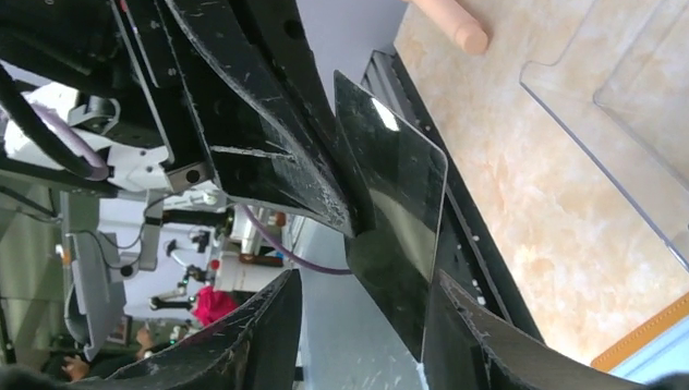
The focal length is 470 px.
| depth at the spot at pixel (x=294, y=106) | 6.8 in |
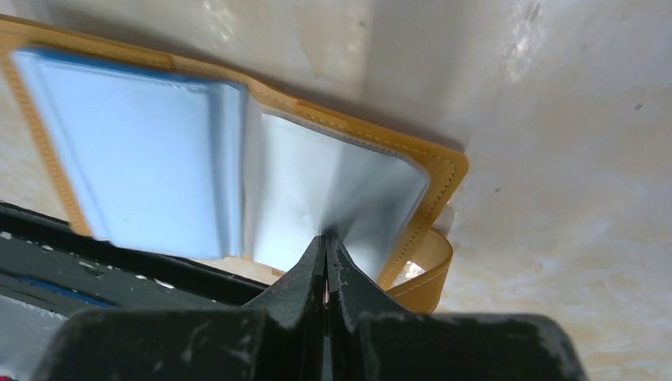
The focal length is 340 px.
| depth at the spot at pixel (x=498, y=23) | 3.4 in |
